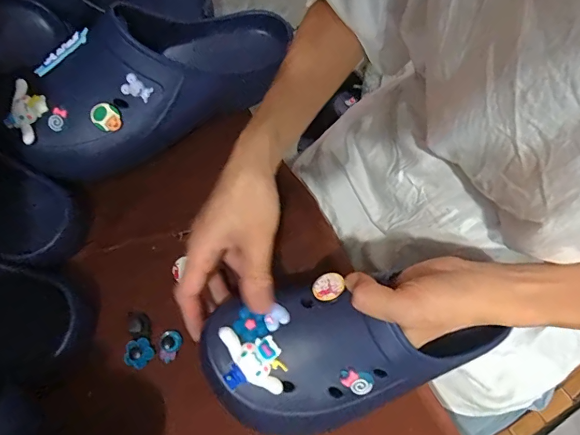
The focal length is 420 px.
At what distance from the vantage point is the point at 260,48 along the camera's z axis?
1.429 ft

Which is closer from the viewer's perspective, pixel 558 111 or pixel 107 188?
pixel 558 111

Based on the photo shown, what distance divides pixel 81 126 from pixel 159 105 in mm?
76

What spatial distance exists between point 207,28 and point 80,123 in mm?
165

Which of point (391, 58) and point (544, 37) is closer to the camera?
point (544, 37)

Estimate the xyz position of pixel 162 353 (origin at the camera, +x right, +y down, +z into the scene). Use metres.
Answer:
(-0.112, 0.119, 0.370)

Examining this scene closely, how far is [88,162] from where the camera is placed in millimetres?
403

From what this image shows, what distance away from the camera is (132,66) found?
1.210 ft

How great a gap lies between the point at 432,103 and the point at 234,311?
0.228 meters

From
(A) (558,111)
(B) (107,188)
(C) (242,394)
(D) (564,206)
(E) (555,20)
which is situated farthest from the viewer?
(B) (107,188)

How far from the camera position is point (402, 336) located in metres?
0.280

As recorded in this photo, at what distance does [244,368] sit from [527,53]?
0.855ft

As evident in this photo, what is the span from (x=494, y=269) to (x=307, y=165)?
11.00 inches

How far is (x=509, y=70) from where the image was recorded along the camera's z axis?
9.05 inches

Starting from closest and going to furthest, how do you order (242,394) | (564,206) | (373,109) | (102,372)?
(564,206)
(242,394)
(102,372)
(373,109)

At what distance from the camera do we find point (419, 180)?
42.2 cm

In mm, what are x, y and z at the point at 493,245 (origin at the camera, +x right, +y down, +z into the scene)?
(185, 25, 379)

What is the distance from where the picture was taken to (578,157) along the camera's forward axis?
221 mm

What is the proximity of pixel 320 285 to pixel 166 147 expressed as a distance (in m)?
0.234

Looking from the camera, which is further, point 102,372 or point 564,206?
point 102,372

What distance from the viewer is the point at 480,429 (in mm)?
505

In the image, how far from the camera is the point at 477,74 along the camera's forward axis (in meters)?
0.263

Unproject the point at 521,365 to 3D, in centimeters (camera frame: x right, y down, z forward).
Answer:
(23.6, 15.1, 42.8)
